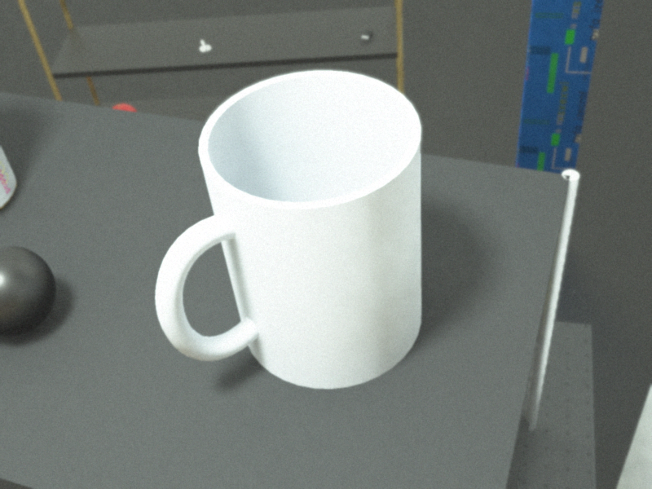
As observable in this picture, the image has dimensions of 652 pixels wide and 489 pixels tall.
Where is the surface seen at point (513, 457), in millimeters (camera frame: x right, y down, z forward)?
(135, 153, 584)

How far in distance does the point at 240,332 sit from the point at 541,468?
336 millimetres

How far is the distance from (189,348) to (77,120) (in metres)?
0.250

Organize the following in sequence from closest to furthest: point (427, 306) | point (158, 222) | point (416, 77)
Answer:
point (427, 306) → point (158, 222) → point (416, 77)

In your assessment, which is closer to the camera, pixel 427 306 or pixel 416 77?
pixel 427 306

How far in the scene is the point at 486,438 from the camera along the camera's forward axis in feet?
1.089

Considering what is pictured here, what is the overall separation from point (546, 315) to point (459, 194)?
0.128m

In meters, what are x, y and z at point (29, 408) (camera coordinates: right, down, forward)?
(-0.132, 0.073, 0.362)

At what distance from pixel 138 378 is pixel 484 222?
188 millimetres

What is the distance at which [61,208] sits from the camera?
0.457 meters

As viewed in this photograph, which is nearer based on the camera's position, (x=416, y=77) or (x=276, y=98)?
(x=276, y=98)

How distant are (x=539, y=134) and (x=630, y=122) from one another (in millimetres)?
773

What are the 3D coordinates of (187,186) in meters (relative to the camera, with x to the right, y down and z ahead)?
(-0.079, -0.033, 0.461)

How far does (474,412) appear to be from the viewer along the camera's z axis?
341 millimetres

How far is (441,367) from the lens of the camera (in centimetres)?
35.8

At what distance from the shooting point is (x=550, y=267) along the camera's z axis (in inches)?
15.51

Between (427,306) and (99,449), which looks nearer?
(99,449)

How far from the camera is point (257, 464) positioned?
332mm

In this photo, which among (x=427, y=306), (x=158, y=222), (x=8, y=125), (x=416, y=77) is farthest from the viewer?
(x=416, y=77)

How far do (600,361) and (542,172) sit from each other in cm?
144.3

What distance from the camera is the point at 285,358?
13.66 inches

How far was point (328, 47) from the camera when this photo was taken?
5.316 ft

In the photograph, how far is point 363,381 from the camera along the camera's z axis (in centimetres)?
35.5
